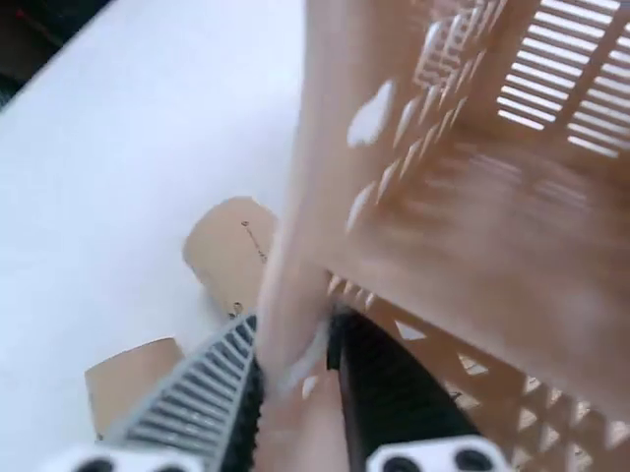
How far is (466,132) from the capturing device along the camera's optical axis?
0.213 m

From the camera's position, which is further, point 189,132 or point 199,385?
point 189,132

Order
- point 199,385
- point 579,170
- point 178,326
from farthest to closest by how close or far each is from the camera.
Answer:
1. point 178,326
2. point 579,170
3. point 199,385

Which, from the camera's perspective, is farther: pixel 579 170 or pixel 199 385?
pixel 579 170

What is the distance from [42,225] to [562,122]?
304mm

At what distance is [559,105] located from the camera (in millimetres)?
193

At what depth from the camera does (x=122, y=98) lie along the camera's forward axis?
268 mm

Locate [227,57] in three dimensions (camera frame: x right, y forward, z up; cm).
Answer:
(-4.4, 25.4, 9.8)

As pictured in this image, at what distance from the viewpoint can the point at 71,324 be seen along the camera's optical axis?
0.299 meters

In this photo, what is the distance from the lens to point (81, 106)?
0.273m

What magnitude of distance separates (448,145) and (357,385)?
5.87 inches

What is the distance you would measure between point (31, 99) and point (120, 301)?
5.40 inches

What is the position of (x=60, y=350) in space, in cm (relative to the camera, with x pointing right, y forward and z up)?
(-16.4, 30.3, -8.1)

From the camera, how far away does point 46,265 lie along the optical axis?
29.8 cm

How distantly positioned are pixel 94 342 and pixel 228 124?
16.9 cm

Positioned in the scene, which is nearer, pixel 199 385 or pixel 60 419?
pixel 199 385

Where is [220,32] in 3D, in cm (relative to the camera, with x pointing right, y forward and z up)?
(-4.8, 25.3, 11.1)

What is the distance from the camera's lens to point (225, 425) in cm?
8.3

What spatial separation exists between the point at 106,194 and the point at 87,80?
0.069m

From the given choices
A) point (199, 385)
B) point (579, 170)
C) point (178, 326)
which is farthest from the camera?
point (178, 326)

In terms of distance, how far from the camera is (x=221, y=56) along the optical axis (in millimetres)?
255

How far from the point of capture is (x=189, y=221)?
0.895 feet

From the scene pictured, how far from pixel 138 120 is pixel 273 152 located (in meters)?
0.085
